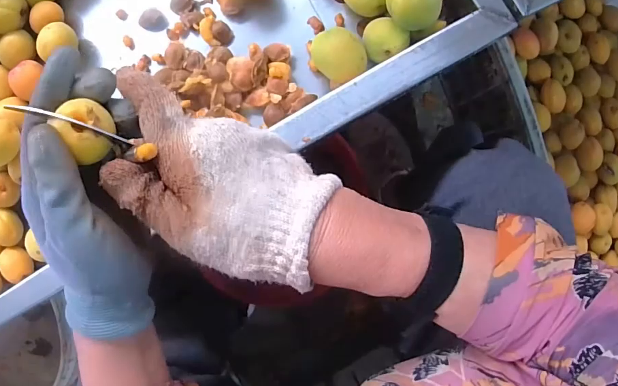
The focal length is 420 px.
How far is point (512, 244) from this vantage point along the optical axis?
0.23 meters

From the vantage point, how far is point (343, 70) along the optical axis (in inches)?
12.44

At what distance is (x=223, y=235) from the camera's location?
0.20m

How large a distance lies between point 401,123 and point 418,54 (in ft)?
1.39

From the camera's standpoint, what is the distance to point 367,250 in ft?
0.70

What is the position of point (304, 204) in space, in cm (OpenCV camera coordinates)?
(-0.2, 0.6, 21.4)

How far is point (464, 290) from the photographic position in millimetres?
221

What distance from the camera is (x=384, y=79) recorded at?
11.74 inches

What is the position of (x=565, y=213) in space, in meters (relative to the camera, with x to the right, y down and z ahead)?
(0.203, 0.014, 0.283)

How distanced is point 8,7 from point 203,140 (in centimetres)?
29.7

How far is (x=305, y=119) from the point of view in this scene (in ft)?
1.00

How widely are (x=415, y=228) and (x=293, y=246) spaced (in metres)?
0.07

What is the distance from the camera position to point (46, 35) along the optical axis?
0.32 metres

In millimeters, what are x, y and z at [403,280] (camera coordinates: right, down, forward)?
(52, 46, 217)

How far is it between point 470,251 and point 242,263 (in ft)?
0.42

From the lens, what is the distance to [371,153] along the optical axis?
0.70m
